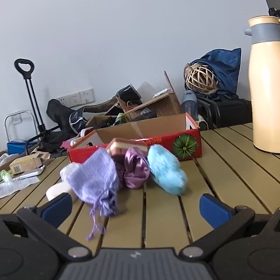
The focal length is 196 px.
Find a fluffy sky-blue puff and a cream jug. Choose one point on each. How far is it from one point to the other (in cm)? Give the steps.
Fluffy sky-blue puff: at (166, 172), depth ≈ 31.3 cm
Cream jug: at (276, 85), depth ≈ 32.1 cm
Offset in the image plane ≈ 30.4 cm
Depth offset = 32.1 - 31.3 = 0.8 cm
Total distance = √(offset in the image plane² + depth offset²) = √(30.4² + 0.8²) = 30.4 cm
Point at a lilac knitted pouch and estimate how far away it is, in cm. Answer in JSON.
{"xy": [95, 180], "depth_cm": 35.9}
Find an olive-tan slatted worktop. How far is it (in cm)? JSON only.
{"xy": [227, 169], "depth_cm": 36.8}
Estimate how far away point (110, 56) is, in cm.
114.3
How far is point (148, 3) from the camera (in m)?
1.02
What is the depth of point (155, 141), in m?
0.45
